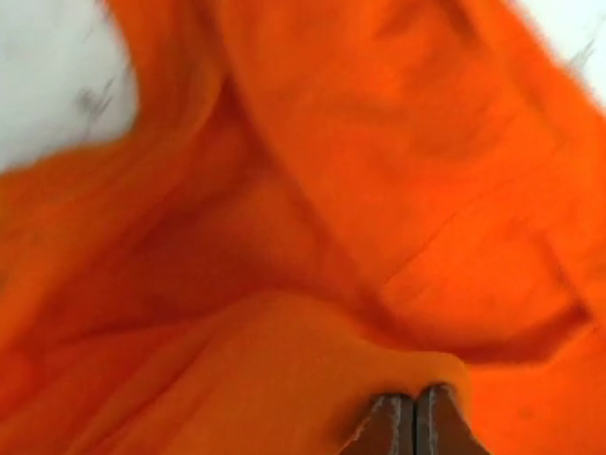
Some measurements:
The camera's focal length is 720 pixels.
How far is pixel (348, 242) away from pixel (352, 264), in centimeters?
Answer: ~1.0 cm
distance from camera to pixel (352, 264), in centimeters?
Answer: ~31.1 cm
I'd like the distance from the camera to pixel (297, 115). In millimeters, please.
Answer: ~293 mm
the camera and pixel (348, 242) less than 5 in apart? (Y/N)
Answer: N
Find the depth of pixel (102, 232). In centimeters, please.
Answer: ~26.2 cm
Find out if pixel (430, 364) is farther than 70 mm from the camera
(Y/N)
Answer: Y
